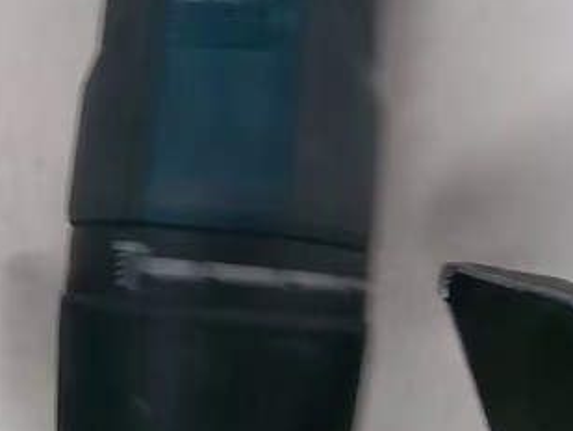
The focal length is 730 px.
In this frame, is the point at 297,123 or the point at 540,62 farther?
the point at 540,62

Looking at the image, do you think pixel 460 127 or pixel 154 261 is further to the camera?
pixel 460 127

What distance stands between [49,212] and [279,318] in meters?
0.045

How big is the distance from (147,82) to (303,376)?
1.53 inches

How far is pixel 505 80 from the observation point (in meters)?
0.114

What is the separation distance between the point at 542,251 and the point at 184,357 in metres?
0.057

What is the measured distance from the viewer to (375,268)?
0.355ft

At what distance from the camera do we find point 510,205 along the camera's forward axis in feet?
0.366

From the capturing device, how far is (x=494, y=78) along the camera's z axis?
0.373ft

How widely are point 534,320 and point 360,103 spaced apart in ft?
0.106

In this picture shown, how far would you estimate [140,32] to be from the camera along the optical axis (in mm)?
87

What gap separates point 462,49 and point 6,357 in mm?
83

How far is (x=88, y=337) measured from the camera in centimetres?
8.7

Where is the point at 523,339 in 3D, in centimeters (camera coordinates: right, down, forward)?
(2.7, 1.4, 9.0)

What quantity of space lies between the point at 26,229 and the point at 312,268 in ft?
0.161

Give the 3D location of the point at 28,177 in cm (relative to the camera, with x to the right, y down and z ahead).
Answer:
(-4.0, -0.6, 11.0)

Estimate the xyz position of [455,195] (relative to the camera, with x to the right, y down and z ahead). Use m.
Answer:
(0.024, -0.003, 0.111)

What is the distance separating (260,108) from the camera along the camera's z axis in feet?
0.274

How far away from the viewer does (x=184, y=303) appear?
0.270 ft

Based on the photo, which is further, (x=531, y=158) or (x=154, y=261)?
(x=531, y=158)

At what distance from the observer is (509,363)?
0.094 m
